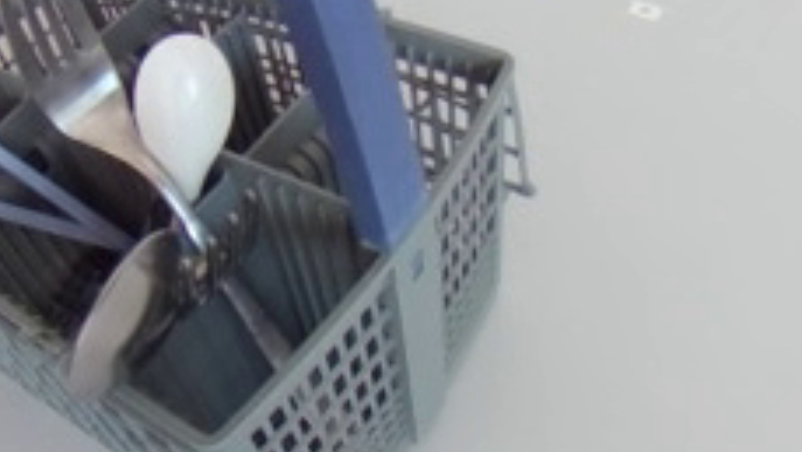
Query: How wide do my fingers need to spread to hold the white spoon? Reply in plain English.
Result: The white spoon has a width of 0.030 m.
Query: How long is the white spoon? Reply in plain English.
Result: Based on the photo, the length of the white spoon is estimated at 0.047 m.
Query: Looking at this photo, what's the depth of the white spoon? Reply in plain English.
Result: Relative to the camera, the white spoon sits at a depth of 0.215 m.
